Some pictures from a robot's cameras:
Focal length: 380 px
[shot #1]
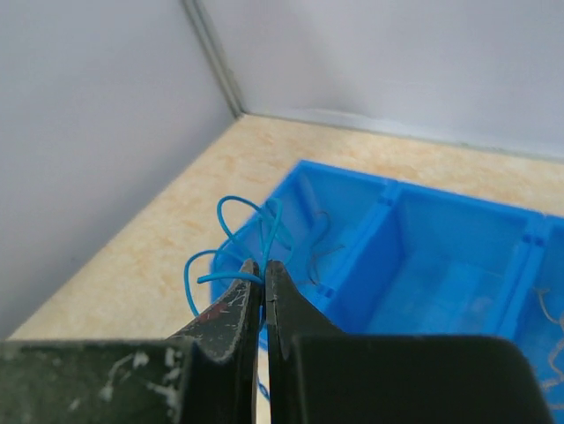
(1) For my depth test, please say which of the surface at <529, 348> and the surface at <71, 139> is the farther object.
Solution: The surface at <71, 139>
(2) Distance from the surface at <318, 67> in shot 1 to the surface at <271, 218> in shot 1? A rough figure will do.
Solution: Approx. 38 centimetres
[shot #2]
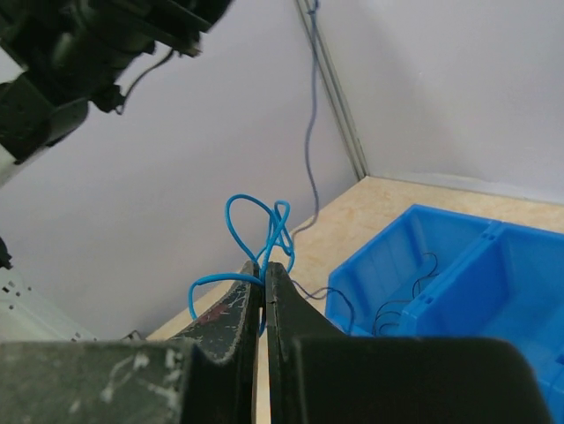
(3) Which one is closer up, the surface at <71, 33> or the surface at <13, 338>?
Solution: The surface at <71, 33>
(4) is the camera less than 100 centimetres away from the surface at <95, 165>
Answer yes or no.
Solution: Yes
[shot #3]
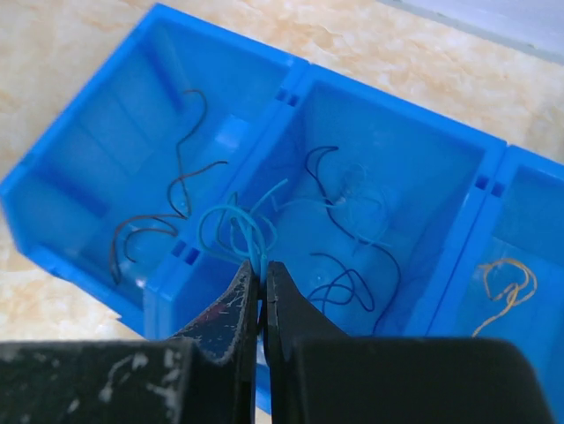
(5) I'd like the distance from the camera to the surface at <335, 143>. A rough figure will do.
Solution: Approx. 34 centimetres
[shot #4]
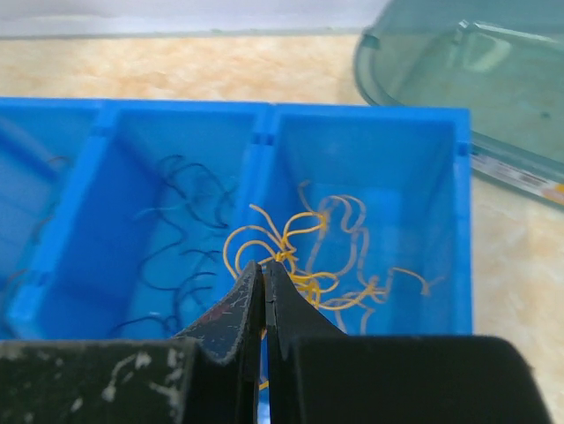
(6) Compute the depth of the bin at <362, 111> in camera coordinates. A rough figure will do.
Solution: Approx. 30 centimetres
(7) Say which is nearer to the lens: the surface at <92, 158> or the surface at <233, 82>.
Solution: The surface at <92, 158>
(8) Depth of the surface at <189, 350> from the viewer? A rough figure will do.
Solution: Approx. 3 centimetres
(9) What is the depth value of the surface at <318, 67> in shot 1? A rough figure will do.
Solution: Approx. 75 centimetres
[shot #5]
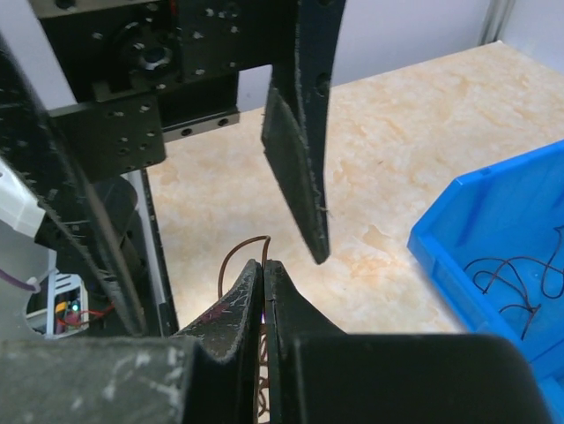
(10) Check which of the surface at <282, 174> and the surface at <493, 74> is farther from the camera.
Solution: The surface at <493, 74>
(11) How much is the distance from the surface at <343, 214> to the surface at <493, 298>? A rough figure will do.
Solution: Approx. 19 centimetres
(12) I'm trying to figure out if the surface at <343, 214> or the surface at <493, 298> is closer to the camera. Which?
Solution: The surface at <493, 298>
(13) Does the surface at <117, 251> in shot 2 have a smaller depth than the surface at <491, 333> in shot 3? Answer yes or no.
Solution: No
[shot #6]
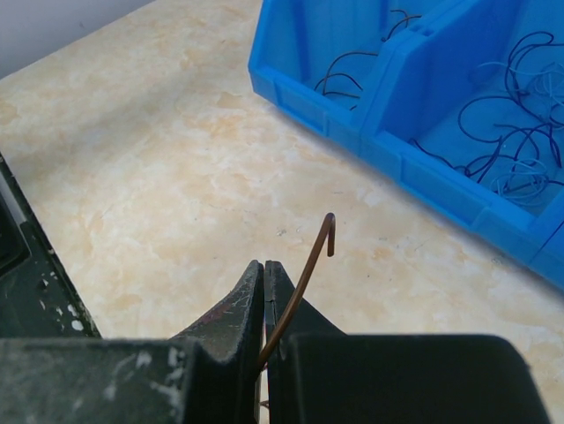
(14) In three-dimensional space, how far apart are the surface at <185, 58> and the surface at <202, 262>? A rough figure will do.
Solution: Approx. 33 centimetres
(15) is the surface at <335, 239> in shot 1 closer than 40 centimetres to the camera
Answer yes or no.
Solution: No
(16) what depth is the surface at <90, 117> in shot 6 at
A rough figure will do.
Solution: Approx. 47 centimetres
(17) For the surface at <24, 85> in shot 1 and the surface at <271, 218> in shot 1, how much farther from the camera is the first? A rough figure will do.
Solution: Approx. 10 centimetres
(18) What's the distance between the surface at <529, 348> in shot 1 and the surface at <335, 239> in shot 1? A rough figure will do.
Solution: Approx. 27 centimetres
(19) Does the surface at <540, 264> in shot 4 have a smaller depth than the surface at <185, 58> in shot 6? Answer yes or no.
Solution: Yes
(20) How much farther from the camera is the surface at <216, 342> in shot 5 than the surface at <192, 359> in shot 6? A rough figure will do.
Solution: 4 centimetres
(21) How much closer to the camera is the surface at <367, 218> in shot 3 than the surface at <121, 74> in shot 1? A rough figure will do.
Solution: 38 centimetres
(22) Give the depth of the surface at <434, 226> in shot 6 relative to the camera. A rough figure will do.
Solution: Approx. 32 centimetres
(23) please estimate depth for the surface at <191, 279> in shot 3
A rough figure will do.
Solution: Approx. 24 centimetres
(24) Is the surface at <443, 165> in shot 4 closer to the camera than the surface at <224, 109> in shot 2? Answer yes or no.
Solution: Yes
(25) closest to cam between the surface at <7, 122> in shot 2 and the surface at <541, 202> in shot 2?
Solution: The surface at <7, 122> in shot 2
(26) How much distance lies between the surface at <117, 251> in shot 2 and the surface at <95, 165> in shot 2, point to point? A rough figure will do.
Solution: Approx. 19 centimetres
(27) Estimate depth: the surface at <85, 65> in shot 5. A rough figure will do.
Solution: Approx. 14 centimetres
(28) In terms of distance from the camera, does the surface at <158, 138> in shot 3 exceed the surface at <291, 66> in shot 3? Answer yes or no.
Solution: Yes
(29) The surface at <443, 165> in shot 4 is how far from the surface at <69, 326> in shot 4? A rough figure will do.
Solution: Approx. 33 centimetres
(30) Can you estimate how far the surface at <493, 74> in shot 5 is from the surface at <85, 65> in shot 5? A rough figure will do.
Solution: Approx. 71 centimetres
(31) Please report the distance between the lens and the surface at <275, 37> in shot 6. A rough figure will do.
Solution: Approx. 38 centimetres
